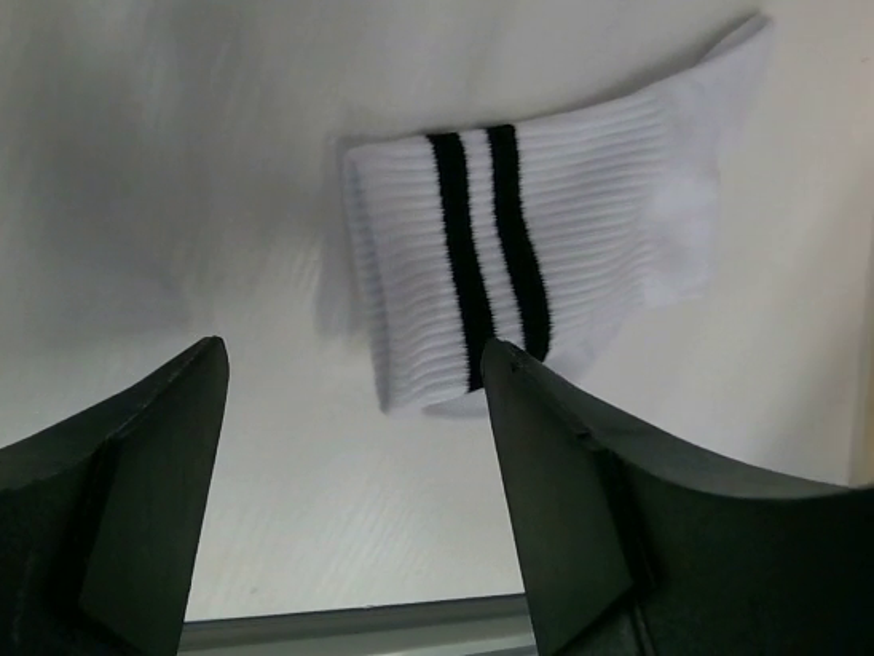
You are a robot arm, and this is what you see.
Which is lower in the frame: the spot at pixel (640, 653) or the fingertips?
the spot at pixel (640, 653)
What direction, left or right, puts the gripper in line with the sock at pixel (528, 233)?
right
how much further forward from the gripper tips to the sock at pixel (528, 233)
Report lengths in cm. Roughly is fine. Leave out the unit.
5
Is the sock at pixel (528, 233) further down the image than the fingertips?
no
